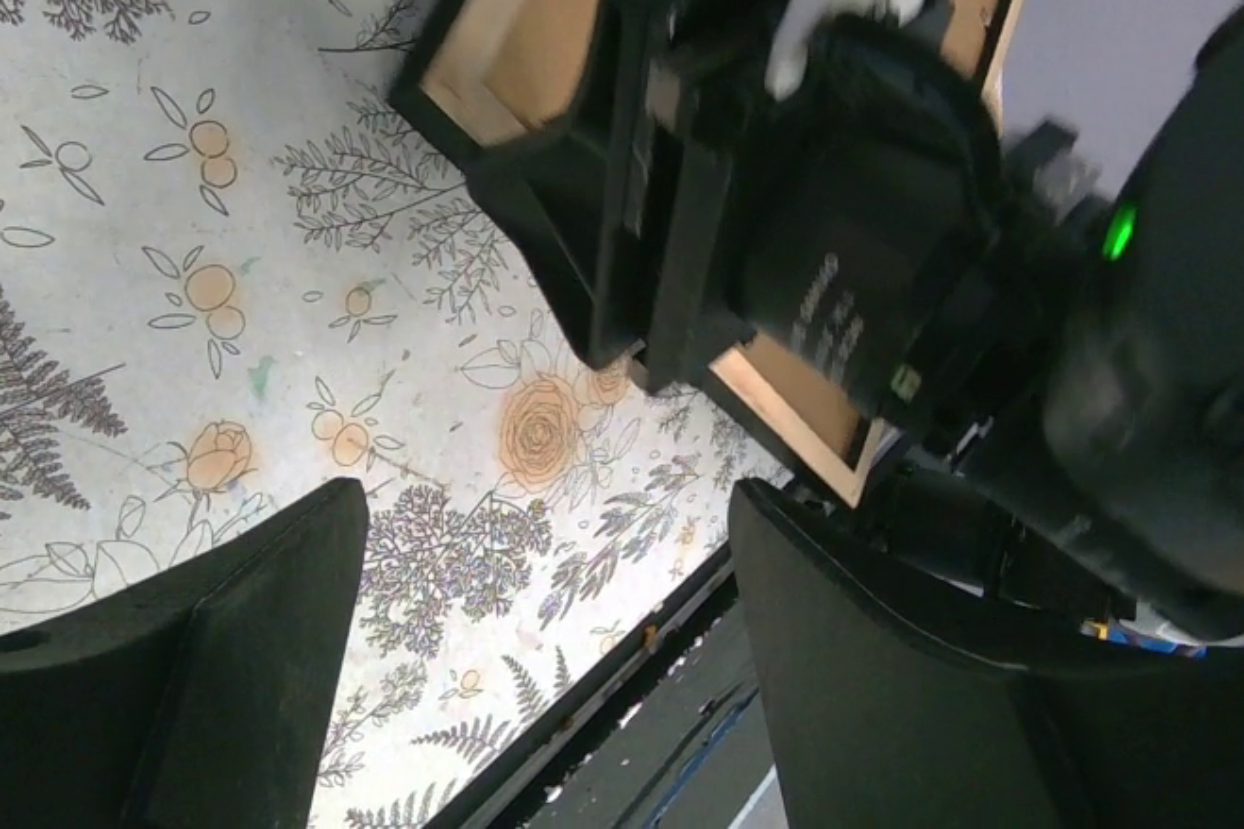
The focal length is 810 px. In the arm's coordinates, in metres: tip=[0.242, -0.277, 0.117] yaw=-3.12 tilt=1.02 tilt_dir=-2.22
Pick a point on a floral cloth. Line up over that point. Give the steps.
Floral cloth: at (150, 291)
Spot straight below the gripper: (279, 414)
Error right in the picture ≈ -0.031 m
Error up in the picture ≈ 0.034 m
Picture right, in the arm's axes = (cos(yaw), sin(yaw)) = (cos(-3.12), sin(-3.12)) = (-1.000, -0.022)
Picture up, in the arm's axes = (-sin(yaw), cos(yaw)) = (0.022, -1.000)
Move = error right × picture right + error up × picture up = -0.031 × (-1.000, -0.022) + 0.034 × (0.022, -1.000) = (0.032, -0.033) m
Target = tip + move = (0.242, -0.277) + (0.032, -0.033) = (0.274, -0.310) m
Distance to move = √(0.032² + (-0.033)²) = 0.046 m
Already lined up (within 0.02 m)? 0.046 ≥ 0.02, so no
